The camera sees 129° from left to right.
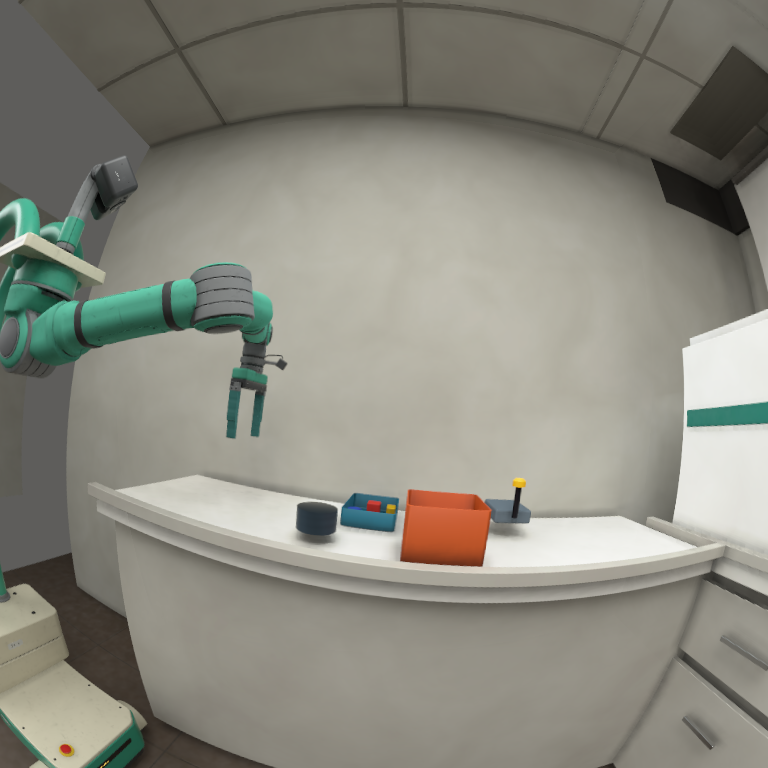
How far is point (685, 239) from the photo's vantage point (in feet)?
3.579

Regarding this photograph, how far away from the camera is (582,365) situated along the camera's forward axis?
107.6 cm

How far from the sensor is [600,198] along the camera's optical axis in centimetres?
114.6

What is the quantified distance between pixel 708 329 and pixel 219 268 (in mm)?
1816

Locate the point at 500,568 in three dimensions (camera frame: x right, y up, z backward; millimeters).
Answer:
(208, -330, -524)

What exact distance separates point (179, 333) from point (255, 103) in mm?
1243

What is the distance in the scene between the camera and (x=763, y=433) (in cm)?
42.0

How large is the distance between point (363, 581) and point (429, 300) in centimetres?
90.2

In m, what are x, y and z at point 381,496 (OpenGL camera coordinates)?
(-0.008, -0.342, -1.000)

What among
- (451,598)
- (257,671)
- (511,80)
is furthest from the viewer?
(511,80)

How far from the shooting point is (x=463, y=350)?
111.7cm

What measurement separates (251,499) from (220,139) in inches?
69.93

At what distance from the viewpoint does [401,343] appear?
1.137 meters

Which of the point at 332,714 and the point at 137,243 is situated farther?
the point at 137,243

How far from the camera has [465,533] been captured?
575mm

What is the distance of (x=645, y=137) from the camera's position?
104.2 cm

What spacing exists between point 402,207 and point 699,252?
1487 mm

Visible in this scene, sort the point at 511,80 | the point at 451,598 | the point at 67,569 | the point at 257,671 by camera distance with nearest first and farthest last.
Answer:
the point at 451,598, the point at 257,671, the point at 511,80, the point at 67,569

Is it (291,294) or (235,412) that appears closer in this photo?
(235,412)

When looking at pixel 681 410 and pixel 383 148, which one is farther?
pixel 383 148

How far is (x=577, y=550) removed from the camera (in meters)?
0.664

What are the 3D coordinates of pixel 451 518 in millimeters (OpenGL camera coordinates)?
(123, -245, -581)

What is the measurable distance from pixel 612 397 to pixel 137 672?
218.5cm
